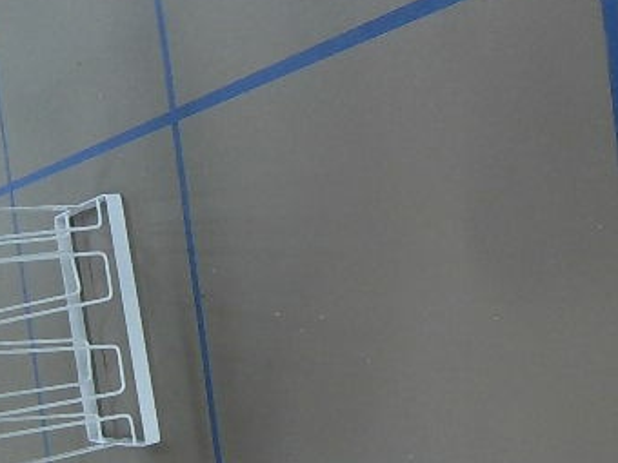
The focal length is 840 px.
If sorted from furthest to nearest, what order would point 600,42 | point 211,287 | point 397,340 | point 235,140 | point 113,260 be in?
point 113,260 > point 211,287 > point 235,140 > point 397,340 > point 600,42

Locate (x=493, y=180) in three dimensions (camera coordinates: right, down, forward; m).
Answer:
(0.094, -0.026, 0.422)

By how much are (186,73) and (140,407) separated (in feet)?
0.981

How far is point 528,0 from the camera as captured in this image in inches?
15.66

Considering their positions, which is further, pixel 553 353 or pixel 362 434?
pixel 362 434

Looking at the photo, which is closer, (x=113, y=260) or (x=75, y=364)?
(x=113, y=260)

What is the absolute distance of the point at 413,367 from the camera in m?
0.480

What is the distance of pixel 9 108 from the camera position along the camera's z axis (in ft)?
3.222

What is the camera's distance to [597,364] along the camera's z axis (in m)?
0.378

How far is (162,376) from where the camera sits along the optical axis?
741 millimetres

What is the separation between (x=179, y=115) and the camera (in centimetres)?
67.8

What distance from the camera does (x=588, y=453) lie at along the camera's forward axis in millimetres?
385

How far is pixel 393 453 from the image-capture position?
50.0 cm

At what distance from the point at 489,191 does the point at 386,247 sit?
8.7 centimetres

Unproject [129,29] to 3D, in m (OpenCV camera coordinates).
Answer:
(-0.148, -0.167, 0.730)

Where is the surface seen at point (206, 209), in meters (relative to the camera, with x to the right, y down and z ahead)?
(-0.078, -0.016, 0.657)

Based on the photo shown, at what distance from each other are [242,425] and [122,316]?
207 mm

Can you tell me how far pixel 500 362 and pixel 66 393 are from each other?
0.609 metres

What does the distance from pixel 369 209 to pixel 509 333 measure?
4.85 inches

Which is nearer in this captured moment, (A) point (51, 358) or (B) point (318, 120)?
(B) point (318, 120)

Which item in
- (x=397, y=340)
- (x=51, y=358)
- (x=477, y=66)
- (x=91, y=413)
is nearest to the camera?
(x=477, y=66)

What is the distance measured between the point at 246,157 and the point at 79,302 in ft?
1.147

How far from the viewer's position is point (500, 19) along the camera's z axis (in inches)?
16.21
